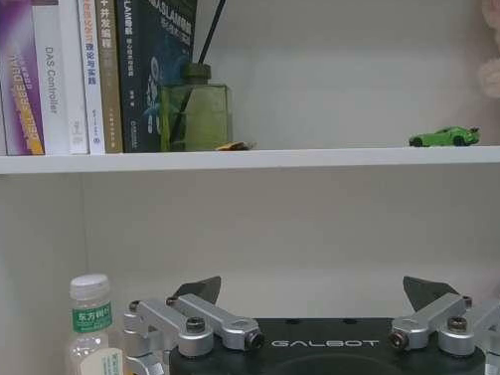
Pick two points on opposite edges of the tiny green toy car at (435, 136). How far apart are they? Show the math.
Physical span ≈ 8.0 cm
Opposite edges: (410, 137), (479, 135)
Apparent span = sqrt((479 - 410)^2 + (137 - 135)^2) = 69 px
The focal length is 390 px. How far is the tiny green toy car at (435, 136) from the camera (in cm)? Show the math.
Distance from the camera = focal length * physical span / apparent span = 390 * 8.0 / 69 = 45.2 cm
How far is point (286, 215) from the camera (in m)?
0.668
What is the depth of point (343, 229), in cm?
67.7
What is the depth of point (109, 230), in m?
0.650
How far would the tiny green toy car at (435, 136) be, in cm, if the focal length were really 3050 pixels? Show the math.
Distance from the camera = focal length * physical span / apparent span = 3050 * 8.0 / 69 = 353.6 cm
